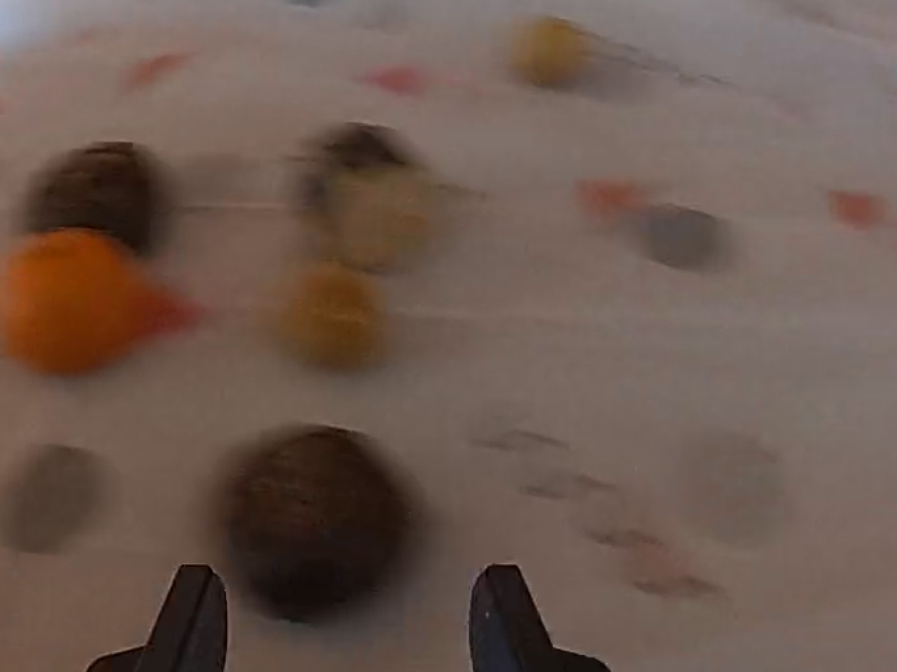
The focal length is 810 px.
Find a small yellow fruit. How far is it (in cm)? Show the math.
Location: (331, 323)
Endpoints: (331, 263), (331, 368)
Size in the image = 368 - 263 = 105 px
Physical size ~ 2.6 cm
Depth = focal length * physical size / size in the image = 810 * 2.6 / 105 = 20.1 cm
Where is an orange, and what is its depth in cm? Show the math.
Location: (75, 299)
Endpoints: (5, 348), (132, 256)
Size in the image = sqrt((132 - 5)**2 + (348 - 256)**2) = 157 px
Physical size ~ 4.2 cm
Depth = focal length * physical size / size in the image = 810 * 4.2 / 157 = 21.7 cm
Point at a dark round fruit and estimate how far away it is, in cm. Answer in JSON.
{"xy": [315, 519], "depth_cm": 15.6}
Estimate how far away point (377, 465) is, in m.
0.17
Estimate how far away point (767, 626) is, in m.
0.15
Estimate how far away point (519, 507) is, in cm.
17.7
